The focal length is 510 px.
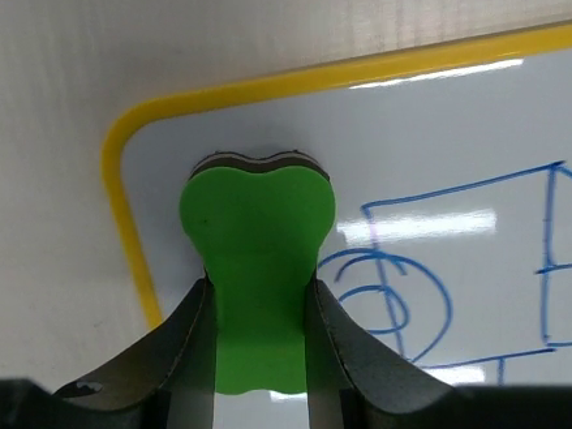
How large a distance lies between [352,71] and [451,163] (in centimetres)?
4.0

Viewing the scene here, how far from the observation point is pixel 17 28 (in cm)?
13.5

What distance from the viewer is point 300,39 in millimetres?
138

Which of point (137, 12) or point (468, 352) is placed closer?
point (137, 12)

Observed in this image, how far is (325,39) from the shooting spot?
13.8cm

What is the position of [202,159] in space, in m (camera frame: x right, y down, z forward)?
(-0.023, -0.015, 0.143)

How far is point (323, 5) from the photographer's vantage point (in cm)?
13.5

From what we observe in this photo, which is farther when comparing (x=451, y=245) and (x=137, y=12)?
(x=451, y=245)

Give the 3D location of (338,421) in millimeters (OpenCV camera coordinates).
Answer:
(8, 31, 75)

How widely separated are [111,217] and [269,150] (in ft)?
0.172

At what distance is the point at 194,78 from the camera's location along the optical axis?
14.1 cm

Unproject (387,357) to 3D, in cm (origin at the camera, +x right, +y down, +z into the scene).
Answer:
(1.8, 2.5, 8.9)

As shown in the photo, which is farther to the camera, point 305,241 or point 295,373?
point 295,373

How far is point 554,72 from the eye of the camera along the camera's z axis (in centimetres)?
14.2

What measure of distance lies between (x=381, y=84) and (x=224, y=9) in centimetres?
4.6

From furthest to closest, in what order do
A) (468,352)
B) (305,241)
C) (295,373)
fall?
1. (468,352)
2. (295,373)
3. (305,241)

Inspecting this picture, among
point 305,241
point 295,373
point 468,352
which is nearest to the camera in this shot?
point 305,241

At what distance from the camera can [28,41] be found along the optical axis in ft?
0.446

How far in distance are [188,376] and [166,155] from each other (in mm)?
79

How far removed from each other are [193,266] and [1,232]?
0.198ft

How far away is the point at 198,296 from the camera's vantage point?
4.97 inches

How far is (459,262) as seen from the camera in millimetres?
162

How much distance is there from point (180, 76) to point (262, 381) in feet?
0.301
